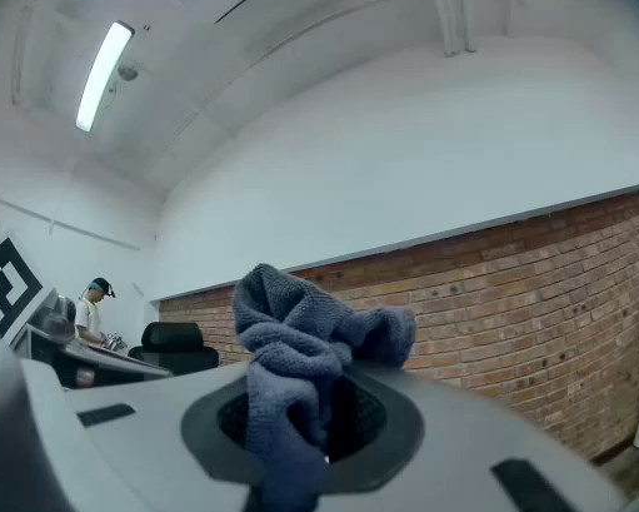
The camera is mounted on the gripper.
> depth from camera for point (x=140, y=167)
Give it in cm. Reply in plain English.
In this image, the depth of point (x=140, y=167) is roughly 192 centimeters.
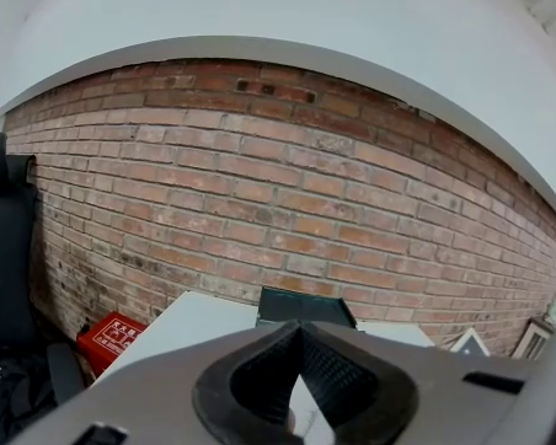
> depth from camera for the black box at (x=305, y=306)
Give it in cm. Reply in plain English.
In this image, the depth of the black box at (x=305, y=306) is roughly 47 centimeters.
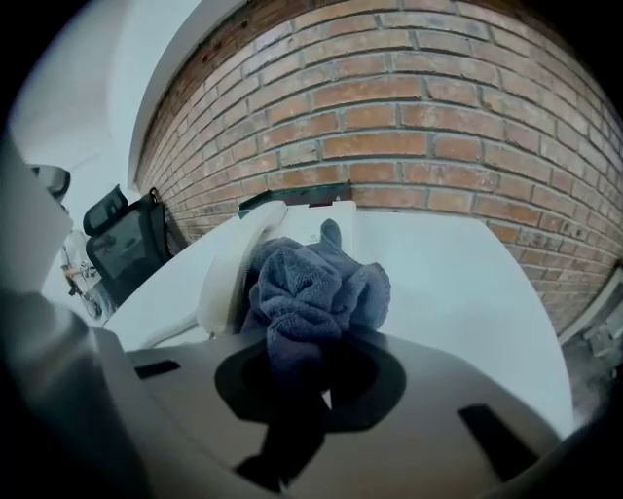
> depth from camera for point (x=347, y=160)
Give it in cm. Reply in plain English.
In this image, the depth of point (x=347, y=160) is roughly 30 centimeters.
